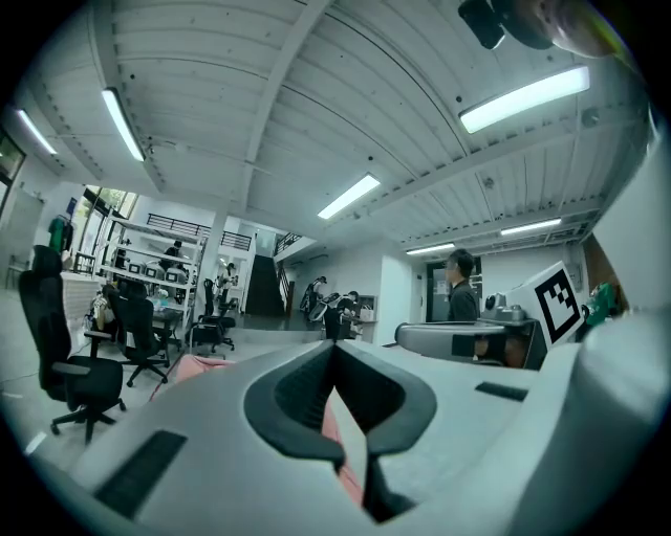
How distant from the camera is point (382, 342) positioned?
3.703m

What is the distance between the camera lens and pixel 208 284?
2.345 metres

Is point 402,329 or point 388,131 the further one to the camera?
point 388,131

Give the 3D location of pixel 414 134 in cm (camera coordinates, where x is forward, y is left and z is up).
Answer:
(131.1, -87.1, 141.7)

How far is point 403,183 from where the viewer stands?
7.007 feet

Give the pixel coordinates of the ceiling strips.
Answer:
(521,101)

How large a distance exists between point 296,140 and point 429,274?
5.854 m

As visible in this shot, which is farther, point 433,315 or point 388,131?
point 433,315

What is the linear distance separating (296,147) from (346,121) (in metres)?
0.692

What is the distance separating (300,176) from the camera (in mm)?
2198

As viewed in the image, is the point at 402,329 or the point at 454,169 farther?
the point at 454,169

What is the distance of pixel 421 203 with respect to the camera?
2.549 meters

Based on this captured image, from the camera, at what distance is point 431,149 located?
56.72 inches

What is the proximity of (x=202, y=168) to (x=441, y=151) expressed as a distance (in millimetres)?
3408

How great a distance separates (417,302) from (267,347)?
471.3 cm

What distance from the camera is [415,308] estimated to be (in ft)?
15.940

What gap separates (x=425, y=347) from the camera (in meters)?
0.125

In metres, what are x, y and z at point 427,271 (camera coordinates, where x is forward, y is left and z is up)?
(5.476, -3.520, -0.240)
